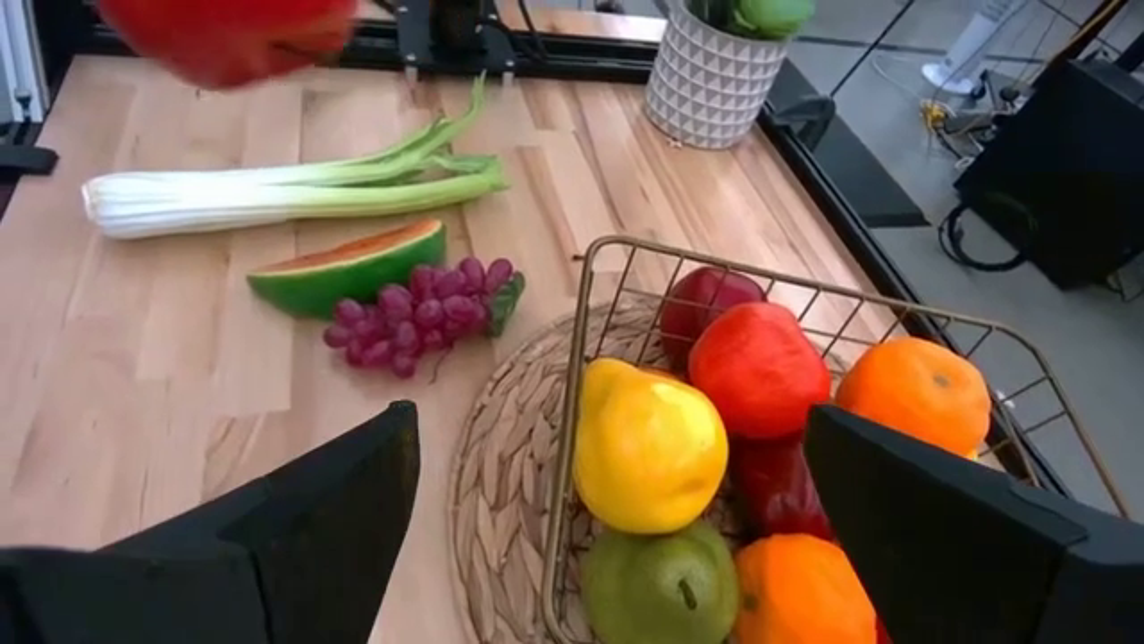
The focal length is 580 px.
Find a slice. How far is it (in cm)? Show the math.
Location: (304, 283)
Edge pixels: (268, 300), (443, 249)
Span in the image = sqrt((443 - 268)**2 + (300 - 249)**2) = 182 px
Real span ~ 12.7 cm
Depth = focal length * real span / span in the image = 580 * 12.7 / 182 = 40.5 cm
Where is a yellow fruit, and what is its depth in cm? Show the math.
Location: (649, 464)
Edge pixels: (635, 532), (663, 376)
Span in the image = sqrt((663 - 635)**2 + (532 - 376)**2) = 158 px
Real span ~ 7.1 cm
Depth = focal length * real span / span in the image = 580 * 7.1 / 158 = 26.1 cm
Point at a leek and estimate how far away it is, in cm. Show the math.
Location: (140, 204)
Edge pixels: (105, 234), (444, 146)
Span in the image = sqrt((444 - 105)**2 + (234 - 146)**2) = 350 px
Real span ~ 25.9 cm
Depth = focal length * real span / span in the image = 580 * 25.9 / 350 = 42.9 cm
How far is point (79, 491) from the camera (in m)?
0.311
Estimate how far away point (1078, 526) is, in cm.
6.2
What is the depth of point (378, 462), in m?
0.084
